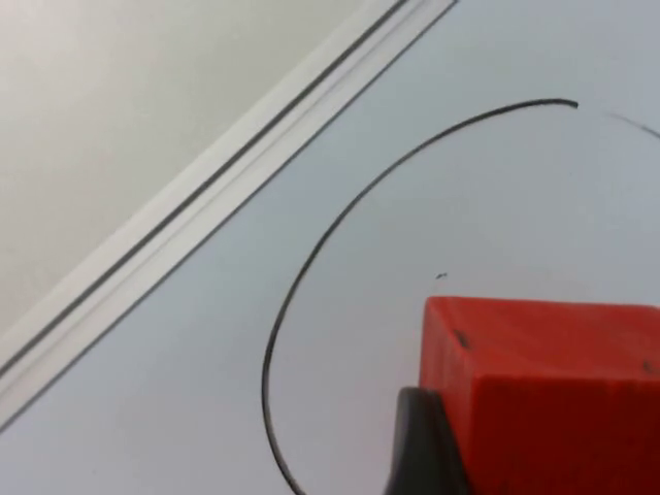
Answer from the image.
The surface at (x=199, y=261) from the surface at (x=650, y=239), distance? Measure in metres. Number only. 0.114
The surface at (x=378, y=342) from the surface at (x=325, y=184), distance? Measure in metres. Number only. 0.043
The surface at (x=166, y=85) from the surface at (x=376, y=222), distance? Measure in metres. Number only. 0.069
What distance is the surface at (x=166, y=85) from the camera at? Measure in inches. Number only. 6.7
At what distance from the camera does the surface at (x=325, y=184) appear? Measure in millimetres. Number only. 161
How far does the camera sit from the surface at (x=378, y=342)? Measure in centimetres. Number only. 15.4
